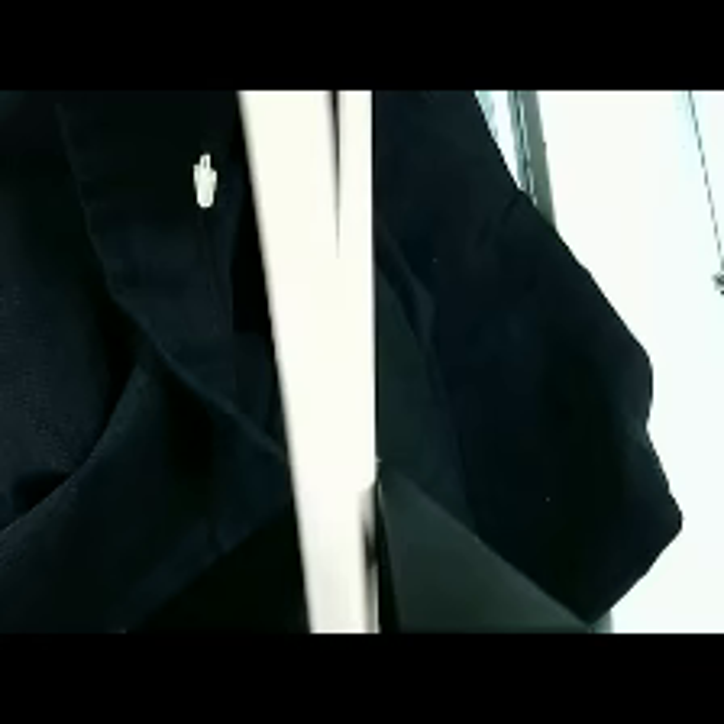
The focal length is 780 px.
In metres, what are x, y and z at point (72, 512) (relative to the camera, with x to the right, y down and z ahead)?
(-0.074, 0.039, 0.217)

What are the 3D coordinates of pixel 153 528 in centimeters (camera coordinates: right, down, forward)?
(-5.5, 4.6, 23.2)

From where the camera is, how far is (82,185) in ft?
0.808

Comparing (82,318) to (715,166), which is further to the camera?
(715,166)

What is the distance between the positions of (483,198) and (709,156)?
125mm

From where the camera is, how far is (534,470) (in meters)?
0.303

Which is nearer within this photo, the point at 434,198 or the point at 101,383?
the point at 101,383

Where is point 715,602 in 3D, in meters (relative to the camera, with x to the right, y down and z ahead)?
(0.158, 0.096, 0.324)

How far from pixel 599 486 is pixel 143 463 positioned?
0.173 m

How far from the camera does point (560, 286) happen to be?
31.9cm

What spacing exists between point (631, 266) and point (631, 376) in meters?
0.063

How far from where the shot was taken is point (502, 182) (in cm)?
33.1

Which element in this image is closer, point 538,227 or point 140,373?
point 140,373

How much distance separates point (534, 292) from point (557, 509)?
8.8 centimetres

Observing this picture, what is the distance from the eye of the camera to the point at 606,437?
11.96 inches

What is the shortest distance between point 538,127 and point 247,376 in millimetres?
192

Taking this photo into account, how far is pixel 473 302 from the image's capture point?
31.5 cm

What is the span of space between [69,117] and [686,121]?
0.282m

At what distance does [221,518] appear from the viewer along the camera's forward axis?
24.0 cm

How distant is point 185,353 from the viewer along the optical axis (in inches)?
9.54

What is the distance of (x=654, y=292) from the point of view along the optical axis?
348 millimetres
